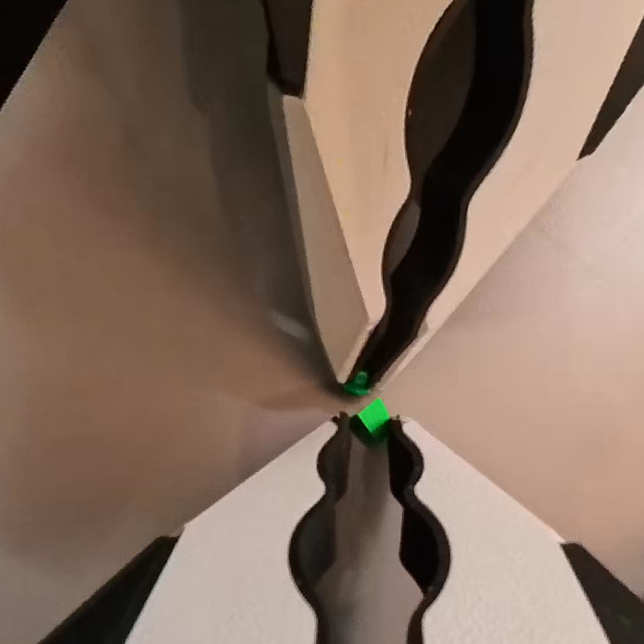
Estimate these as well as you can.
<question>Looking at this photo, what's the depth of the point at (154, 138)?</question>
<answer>The depth is 173 millimeters.</answer>
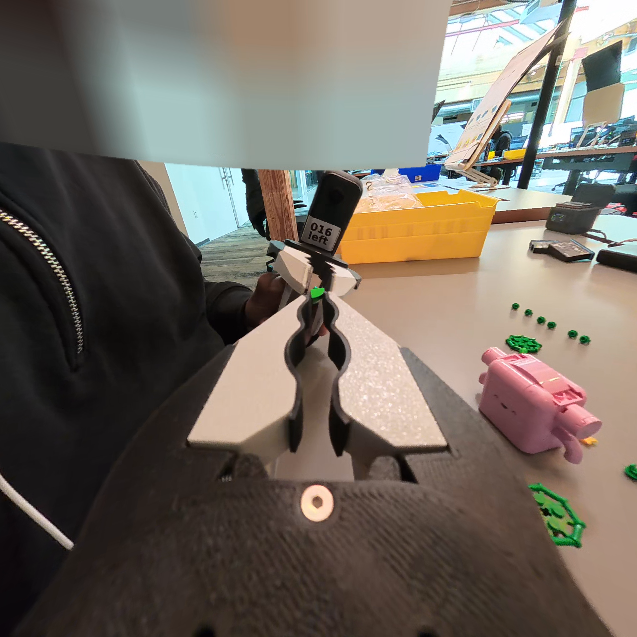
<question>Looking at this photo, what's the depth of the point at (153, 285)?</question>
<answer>The depth is 231 millimeters.</answer>
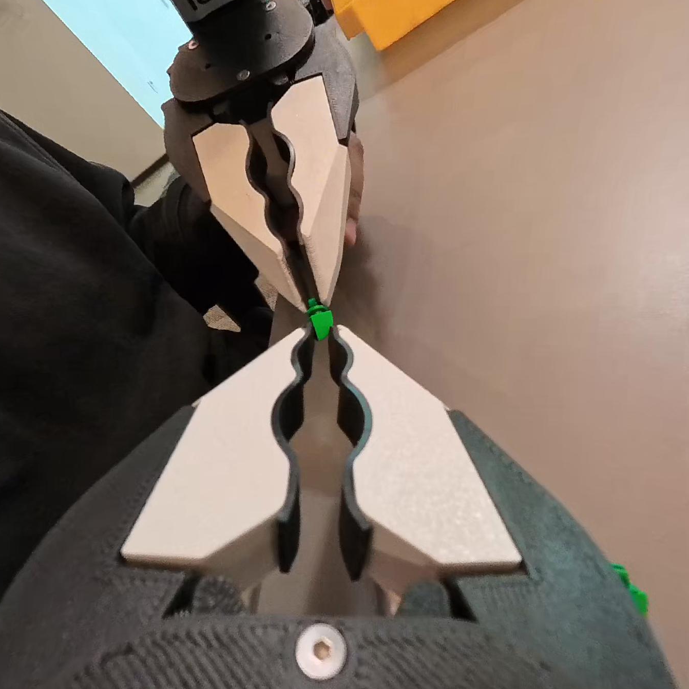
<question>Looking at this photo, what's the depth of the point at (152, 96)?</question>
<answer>The depth is 3675 millimeters.</answer>
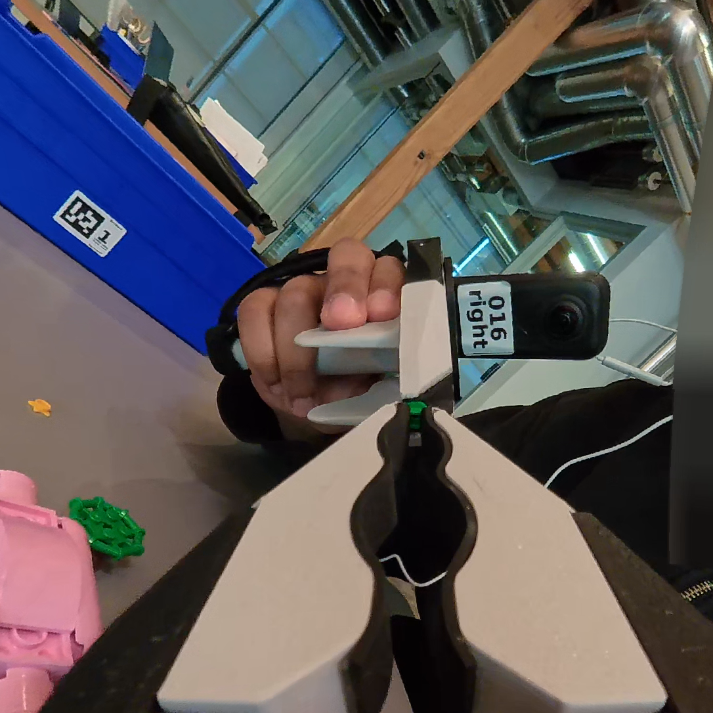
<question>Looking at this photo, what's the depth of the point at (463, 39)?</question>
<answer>The depth is 4147 millimeters.</answer>
